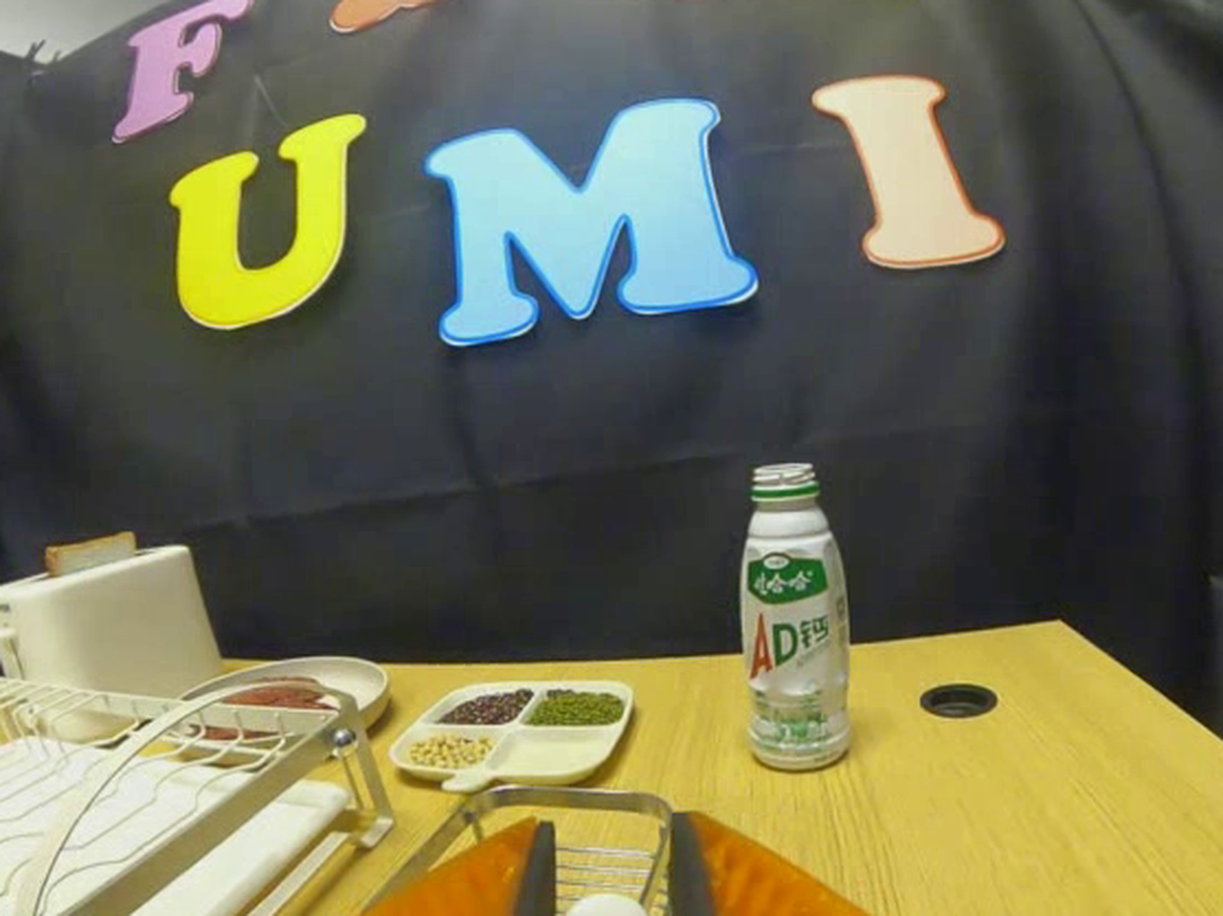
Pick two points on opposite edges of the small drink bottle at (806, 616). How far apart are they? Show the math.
Physical size ~ 5.8 cm
Opposite edges: (742, 621), (847, 614)
Apparent size = sqrt((847 - 742)**2 + (621 - 614)**2) = 105 px
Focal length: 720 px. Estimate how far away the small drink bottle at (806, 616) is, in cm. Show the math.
Depth = focal length * physical size / apparent size = 720 * 5.8 / 105 = 39.8 cm
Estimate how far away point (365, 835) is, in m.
0.351
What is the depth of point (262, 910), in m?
0.255
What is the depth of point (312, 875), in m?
0.294
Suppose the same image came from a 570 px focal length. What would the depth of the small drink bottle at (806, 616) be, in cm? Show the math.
Depth = focal length * physical size / apparent size = 570 * 5.8 / 105 = 31.5 cm
